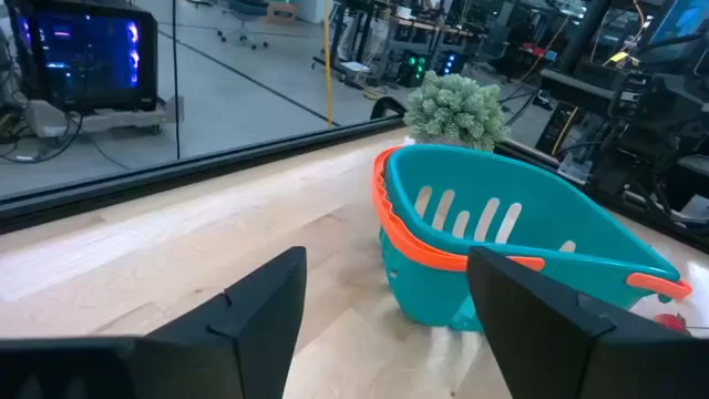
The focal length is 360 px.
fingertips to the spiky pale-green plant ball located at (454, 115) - 41.4 centimeters
